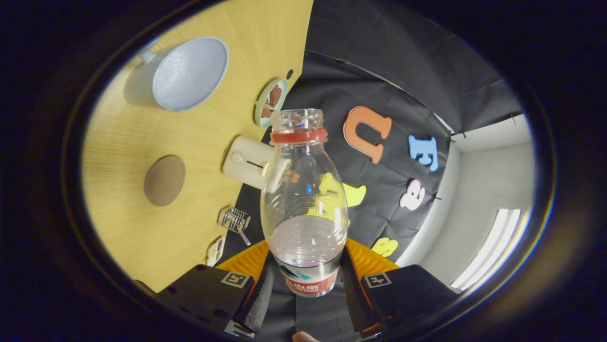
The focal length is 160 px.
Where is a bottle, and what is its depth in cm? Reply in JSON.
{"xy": [303, 199], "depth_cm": 8.4}
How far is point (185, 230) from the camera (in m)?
0.328
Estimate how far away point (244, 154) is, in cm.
40.0
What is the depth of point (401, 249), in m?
1.028
